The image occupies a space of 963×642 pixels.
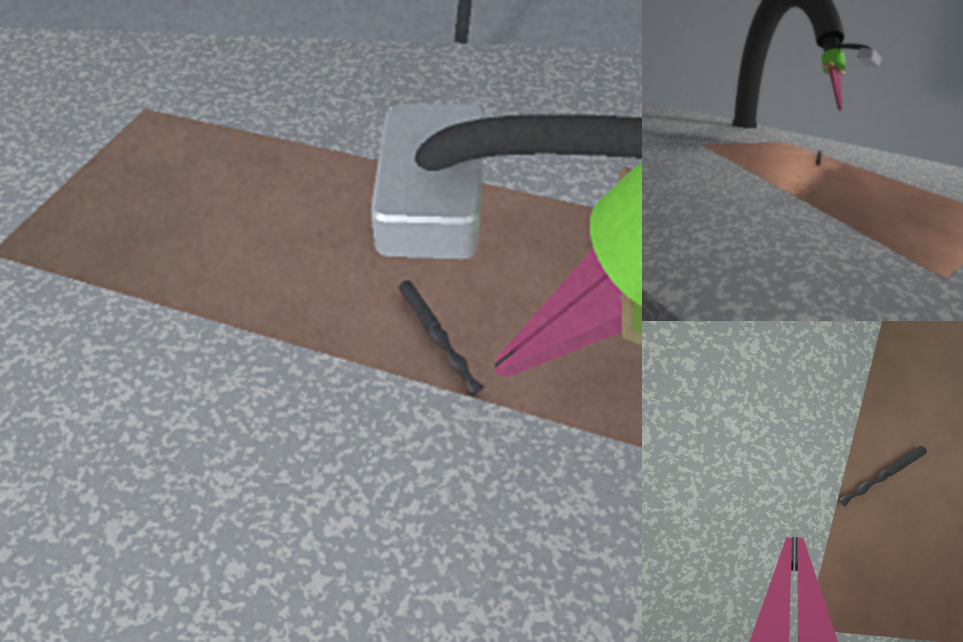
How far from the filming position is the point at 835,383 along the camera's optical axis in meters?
0.24

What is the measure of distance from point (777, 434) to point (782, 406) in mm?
29

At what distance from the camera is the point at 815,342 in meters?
0.23

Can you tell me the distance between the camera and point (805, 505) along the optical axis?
9.57 inches

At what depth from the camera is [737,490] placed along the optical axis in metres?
0.22

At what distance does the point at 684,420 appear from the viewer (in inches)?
8.17

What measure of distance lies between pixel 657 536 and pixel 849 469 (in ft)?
0.67

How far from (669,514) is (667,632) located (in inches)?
4.71

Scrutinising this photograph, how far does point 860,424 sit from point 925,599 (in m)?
0.23

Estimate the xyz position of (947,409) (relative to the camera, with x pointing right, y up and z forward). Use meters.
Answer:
(0.169, 0.084, 0.276)

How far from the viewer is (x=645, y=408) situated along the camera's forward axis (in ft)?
0.65

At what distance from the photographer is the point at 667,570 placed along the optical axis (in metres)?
0.21

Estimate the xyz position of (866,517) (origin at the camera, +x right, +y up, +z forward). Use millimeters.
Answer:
(72, -41, 261)

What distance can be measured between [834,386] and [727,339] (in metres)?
0.11

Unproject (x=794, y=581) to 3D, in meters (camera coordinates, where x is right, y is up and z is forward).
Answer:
(-0.009, -0.109, 0.247)

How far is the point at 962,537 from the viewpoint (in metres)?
0.30

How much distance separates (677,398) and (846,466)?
0.18 m

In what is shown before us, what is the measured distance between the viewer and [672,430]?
0.674ft
